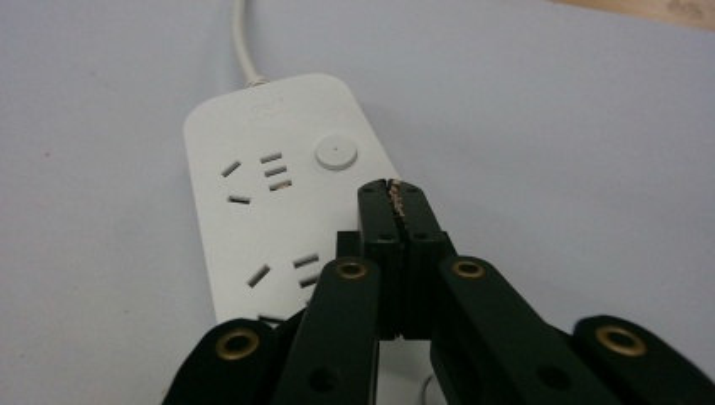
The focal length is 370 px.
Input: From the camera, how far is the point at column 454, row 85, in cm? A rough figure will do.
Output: ~20cm
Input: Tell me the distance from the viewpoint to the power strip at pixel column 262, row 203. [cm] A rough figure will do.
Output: ~12cm
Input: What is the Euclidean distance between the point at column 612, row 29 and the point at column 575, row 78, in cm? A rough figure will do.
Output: ~6cm
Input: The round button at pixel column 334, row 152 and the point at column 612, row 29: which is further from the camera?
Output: the point at column 612, row 29
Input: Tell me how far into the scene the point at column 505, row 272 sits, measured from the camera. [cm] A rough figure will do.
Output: ~14cm
